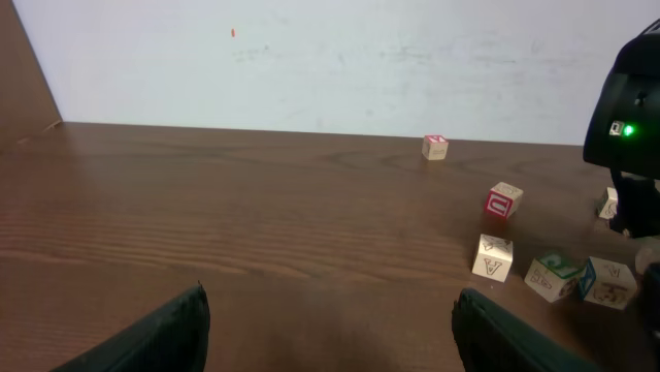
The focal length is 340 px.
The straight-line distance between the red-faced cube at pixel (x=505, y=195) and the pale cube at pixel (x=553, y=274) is 0.12 m.
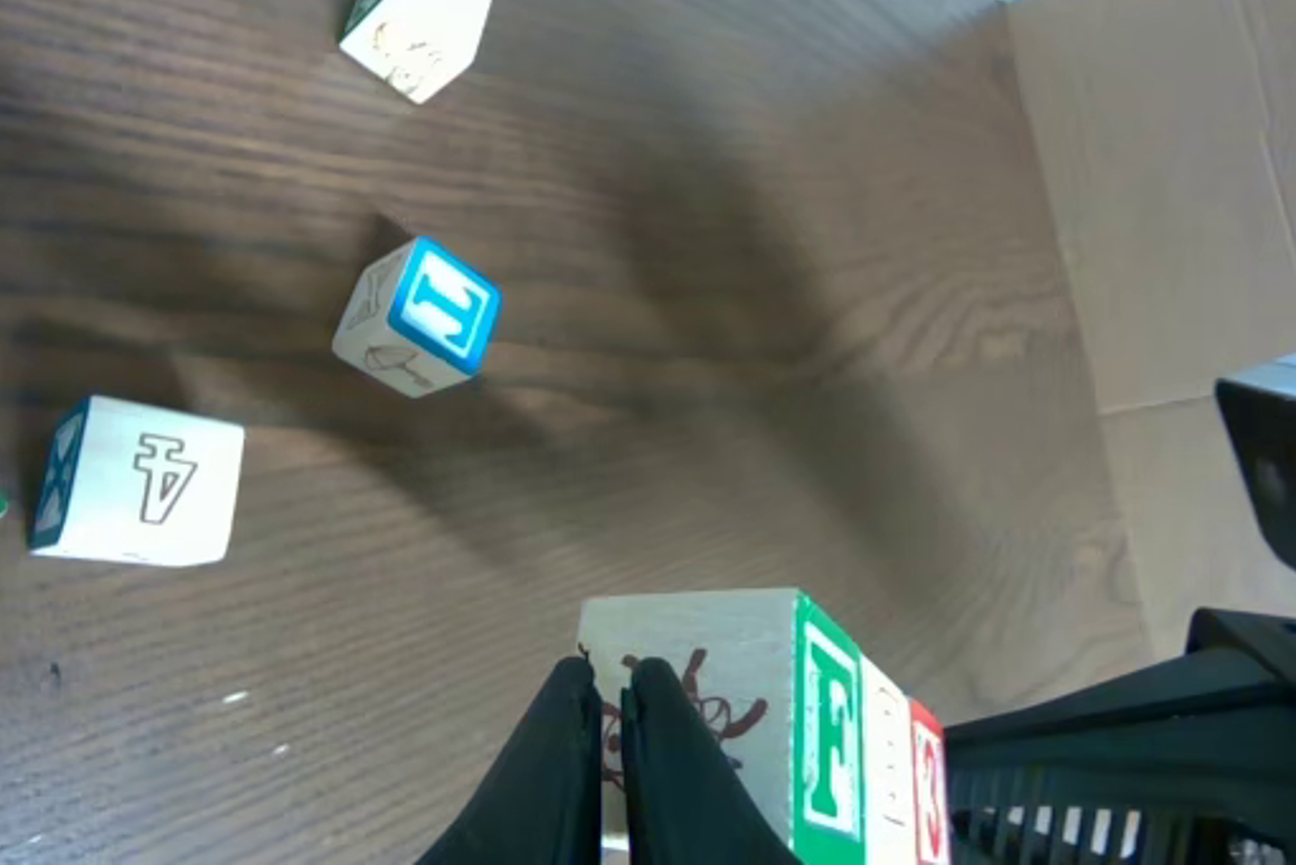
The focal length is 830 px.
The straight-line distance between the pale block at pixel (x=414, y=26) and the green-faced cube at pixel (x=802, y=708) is 0.22 m.
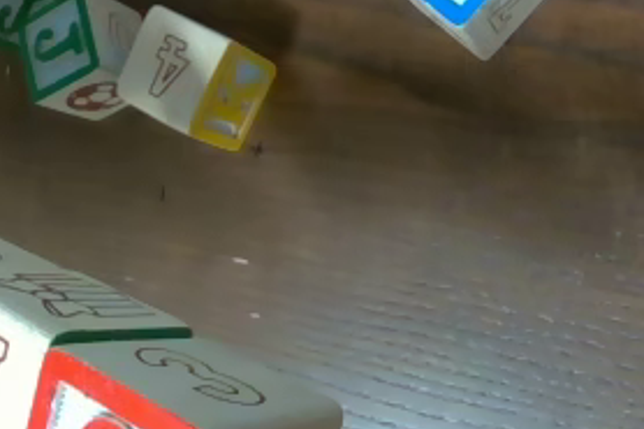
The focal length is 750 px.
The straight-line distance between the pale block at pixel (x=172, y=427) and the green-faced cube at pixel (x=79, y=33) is 0.18 m.
